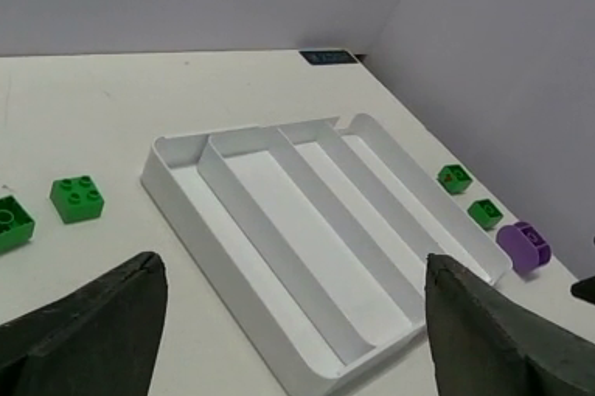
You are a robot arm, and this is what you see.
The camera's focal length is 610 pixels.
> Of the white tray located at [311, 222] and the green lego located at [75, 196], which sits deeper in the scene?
The white tray.
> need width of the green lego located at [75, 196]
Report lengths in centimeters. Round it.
4 cm.
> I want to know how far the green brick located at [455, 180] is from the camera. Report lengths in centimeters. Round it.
79 cm.
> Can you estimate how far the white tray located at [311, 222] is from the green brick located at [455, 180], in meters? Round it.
0.25 m.
